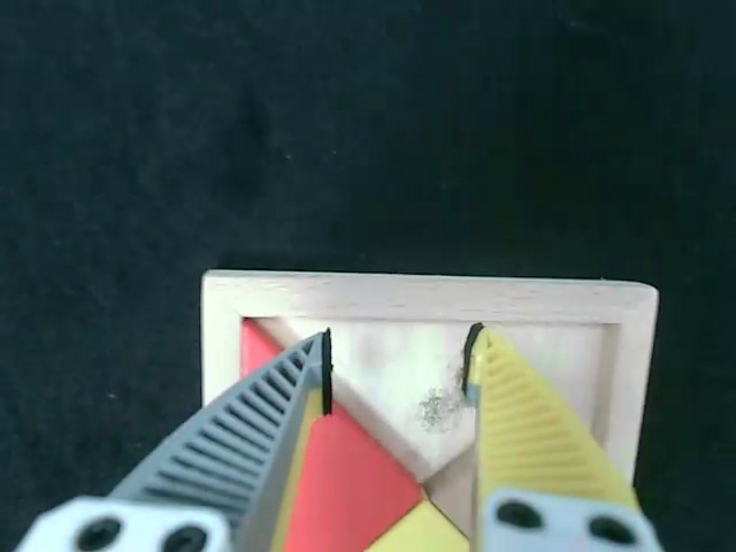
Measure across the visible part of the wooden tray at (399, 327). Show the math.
Real size ≈ 5.7 cm
Edge pixels: (424, 480), (430, 276)
Size in the image = √((430 - 424)² + (480 - 276)²) = 204 px
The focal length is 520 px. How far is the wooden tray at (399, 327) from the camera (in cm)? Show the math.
Distance from the camera = focal length · real size / size in the image = 520 · 5.7 / 204 = 14.5 cm
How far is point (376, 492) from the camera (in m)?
0.14
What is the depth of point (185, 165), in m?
0.12
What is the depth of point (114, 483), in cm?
13.7
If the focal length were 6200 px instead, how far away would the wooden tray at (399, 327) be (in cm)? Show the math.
Distance from the camera = focal length · real size / size in the image = 6200 · 5.7 / 204 = 173.2 cm
